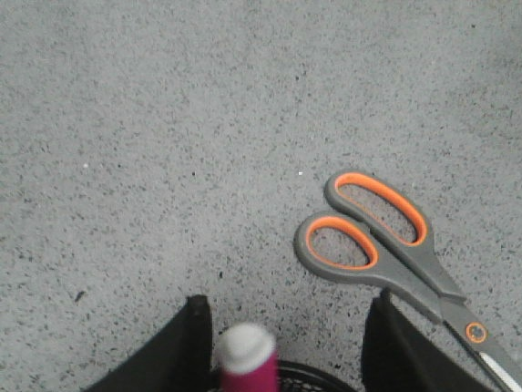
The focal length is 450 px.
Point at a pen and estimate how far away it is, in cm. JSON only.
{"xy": [248, 384], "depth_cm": 12.0}
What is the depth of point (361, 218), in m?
0.278
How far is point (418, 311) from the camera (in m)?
0.252
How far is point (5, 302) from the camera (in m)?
0.234
